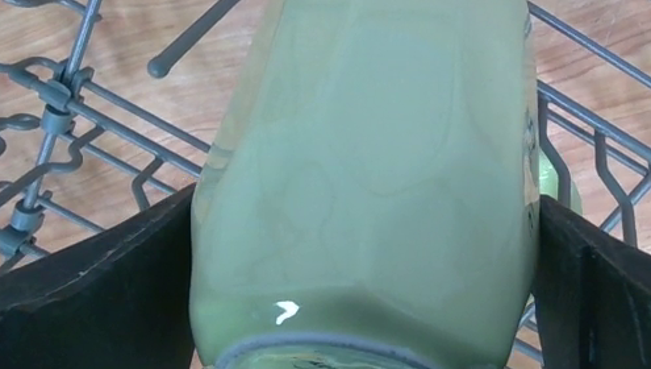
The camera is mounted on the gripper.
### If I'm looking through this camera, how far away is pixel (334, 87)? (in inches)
Around 4.3in.

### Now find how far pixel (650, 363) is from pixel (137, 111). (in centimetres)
25.1cm

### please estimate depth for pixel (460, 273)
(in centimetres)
9.6cm or so.

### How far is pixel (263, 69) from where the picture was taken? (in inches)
About 4.7in.

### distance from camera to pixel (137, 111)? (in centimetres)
Maybe 27.7cm.

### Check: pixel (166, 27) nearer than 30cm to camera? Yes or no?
Yes.

